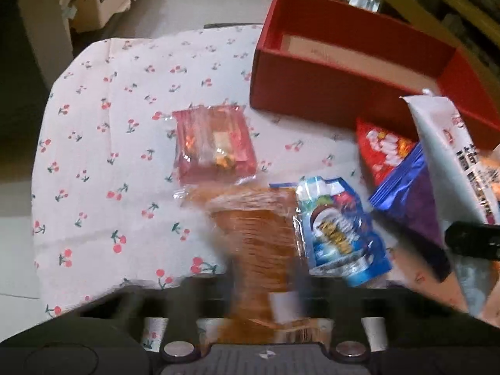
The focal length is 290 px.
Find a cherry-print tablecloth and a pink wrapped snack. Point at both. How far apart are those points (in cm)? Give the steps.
Cherry-print tablecloth: at (111, 150), depth ≈ 23.0 cm
Pink wrapped snack: at (213, 142), depth ≈ 21.8 cm
Offset in the image plane ≈ 9.6 cm
Depth offset = 23.0 - 21.8 = 1.2 cm
Distance = √(offset in the image plane² + depth offset²) = √(9.6² + 1.2²) = 9.7 cm
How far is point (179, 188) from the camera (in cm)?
22.2
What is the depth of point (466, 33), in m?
0.456
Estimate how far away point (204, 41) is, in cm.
33.4
